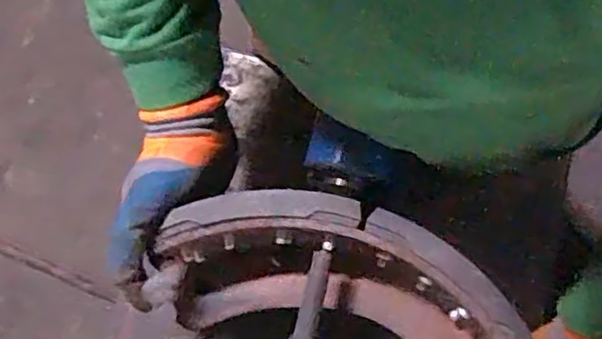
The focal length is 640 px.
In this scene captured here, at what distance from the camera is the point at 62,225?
1.354 m

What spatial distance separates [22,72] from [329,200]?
121.0 cm

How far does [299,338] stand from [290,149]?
0.272 metres

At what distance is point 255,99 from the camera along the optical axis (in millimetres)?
689

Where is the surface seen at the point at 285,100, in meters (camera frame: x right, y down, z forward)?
(-0.012, -0.073, 0.690)

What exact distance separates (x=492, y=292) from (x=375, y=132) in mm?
137

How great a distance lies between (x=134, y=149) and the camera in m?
1.372

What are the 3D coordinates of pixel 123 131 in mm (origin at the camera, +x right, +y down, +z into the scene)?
(-355, -77, 1378)

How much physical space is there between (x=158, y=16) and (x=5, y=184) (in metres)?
1.090

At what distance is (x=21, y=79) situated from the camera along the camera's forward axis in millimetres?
1465

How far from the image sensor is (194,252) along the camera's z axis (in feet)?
1.597

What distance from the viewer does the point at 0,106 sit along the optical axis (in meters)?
1.445

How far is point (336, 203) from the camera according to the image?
456mm

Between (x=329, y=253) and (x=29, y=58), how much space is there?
120.9 cm

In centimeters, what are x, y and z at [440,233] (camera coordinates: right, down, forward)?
(10.0, 4.5, 44.3)

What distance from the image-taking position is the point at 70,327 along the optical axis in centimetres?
130.5

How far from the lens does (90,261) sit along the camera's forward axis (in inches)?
52.23
